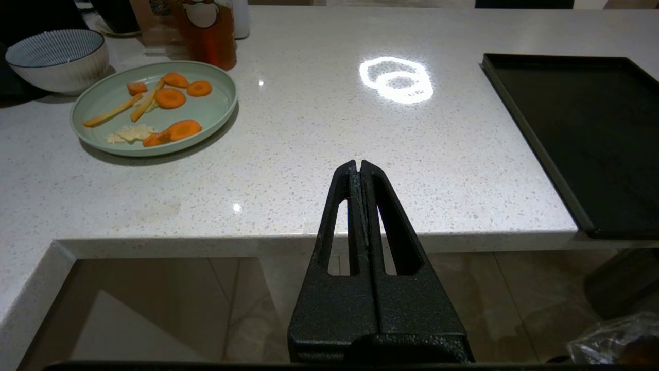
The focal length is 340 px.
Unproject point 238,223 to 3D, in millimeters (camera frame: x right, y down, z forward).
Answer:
(-92, 32, 336)

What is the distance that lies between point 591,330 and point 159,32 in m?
1.129

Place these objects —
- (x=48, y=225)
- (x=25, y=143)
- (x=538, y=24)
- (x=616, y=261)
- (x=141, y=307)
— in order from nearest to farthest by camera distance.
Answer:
(x=48, y=225) → (x=25, y=143) → (x=141, y=307) → (x=538, y=24) → (x=616, y=261)

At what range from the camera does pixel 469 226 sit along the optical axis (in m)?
0.333

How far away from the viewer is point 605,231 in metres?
0.315

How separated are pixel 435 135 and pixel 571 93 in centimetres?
25.2

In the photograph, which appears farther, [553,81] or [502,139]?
[553,81]

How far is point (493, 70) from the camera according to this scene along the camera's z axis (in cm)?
52.1

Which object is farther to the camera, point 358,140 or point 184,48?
point 184,48

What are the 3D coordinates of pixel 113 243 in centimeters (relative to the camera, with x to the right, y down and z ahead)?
(-21.3, 5.1, 32.8)

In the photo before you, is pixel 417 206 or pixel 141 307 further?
pixel 141 307

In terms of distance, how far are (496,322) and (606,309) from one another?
380 mm

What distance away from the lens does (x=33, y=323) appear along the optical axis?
0.968 ft

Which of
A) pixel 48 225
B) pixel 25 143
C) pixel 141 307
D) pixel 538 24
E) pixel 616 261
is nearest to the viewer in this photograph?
pixel 48 225

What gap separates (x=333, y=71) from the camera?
1.784 feet

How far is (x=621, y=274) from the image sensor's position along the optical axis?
1.076 metres

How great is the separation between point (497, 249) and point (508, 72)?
0.345 m

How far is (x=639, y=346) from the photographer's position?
0.800 m

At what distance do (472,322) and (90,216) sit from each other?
1.167 m

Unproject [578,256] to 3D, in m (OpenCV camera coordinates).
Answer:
(0.994, 0.257, 1.328)

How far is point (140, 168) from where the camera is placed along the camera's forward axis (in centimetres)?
38.4

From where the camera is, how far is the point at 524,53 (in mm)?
605

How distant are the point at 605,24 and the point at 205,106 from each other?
33.10 inches
